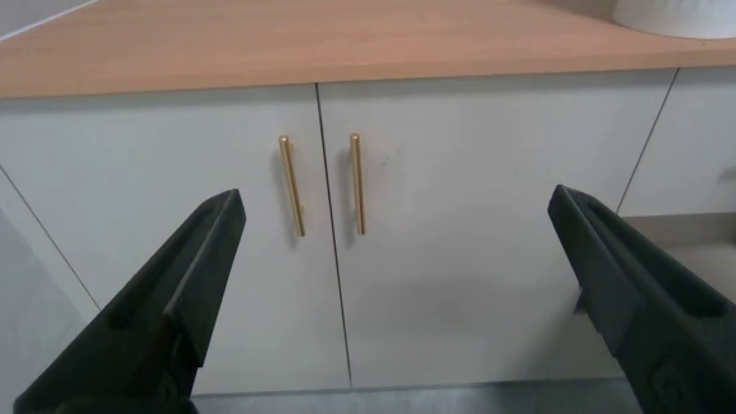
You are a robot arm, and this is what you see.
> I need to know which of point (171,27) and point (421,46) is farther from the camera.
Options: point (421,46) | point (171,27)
point (171,27)
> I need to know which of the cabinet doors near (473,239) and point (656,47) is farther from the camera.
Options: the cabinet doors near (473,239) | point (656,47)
the cabinet doors near (473,239)
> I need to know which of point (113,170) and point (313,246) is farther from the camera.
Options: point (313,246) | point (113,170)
point (313,246)
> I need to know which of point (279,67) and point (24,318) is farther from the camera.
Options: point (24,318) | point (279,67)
point (24,318)
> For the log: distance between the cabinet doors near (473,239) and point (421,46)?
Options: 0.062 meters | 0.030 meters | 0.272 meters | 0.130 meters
0.272 meters
